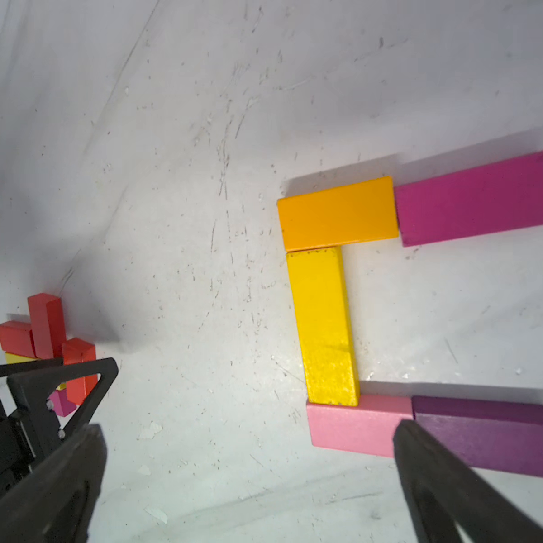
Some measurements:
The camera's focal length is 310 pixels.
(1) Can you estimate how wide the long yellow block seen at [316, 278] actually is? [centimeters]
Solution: 3.0 cm
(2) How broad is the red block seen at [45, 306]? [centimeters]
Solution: 3.3 cm
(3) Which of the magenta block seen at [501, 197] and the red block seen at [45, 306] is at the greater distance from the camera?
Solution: The red block
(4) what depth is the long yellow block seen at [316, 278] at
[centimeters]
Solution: 17.4 cm
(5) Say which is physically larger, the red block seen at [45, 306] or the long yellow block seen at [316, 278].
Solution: The long yellow block
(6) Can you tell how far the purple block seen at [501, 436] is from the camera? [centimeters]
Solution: 15.3 cm
